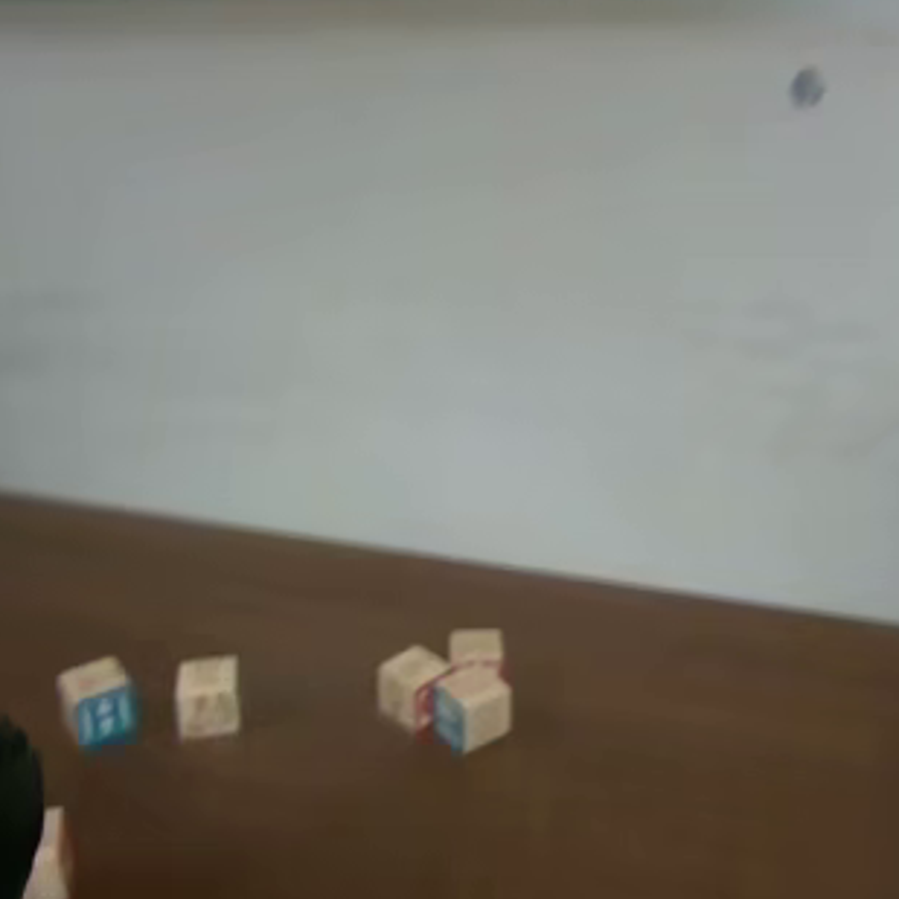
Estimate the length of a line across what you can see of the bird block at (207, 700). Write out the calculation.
Physical size ≈ 4.2 cm
Edges: (204, 657), (210, 736)
Size in the image = √((210 - 204)² + (736 - 657)²) = 79 px
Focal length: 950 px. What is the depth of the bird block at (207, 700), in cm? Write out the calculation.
Distance from the camera = focal length × physical size / size in the image = 950 × 4.2 / 79 = 50.5 cm
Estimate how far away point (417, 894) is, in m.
0.413
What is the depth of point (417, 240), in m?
0.624
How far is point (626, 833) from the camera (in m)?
0.448
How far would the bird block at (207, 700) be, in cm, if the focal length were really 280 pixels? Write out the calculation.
Distance from the camera = focal length × physical size / size in the image = 280 × 4.2 / 79 = 14.9 cm
